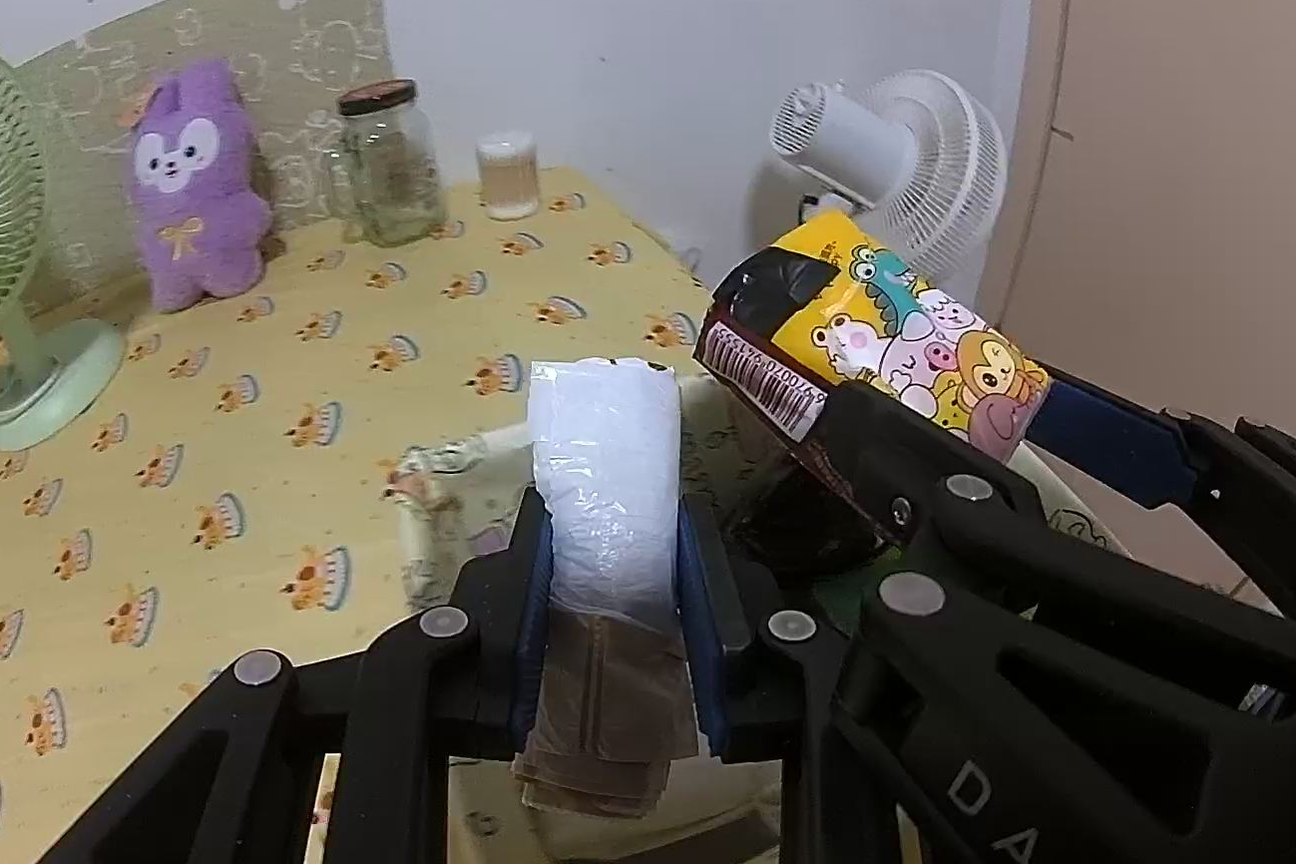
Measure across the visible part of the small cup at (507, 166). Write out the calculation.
Real size ≈ 8.1 cm
Opposite edges: (504, 132), (512, 219)
Size in the image = √((512 - 504)² + (219 - 132)²) = 87 px
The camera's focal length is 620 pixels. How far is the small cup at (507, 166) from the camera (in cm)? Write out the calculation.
Depth = focal length × real size / size in the image = 620 × 8.1 / 87 = 57.7 cm
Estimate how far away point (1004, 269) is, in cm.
104.2
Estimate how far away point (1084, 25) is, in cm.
68.4
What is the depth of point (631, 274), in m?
0.463
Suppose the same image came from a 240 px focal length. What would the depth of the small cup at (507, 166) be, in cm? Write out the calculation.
Depth = focal length × real size / size in the image = 240 × 8.1 / 87 = 22.3 cm
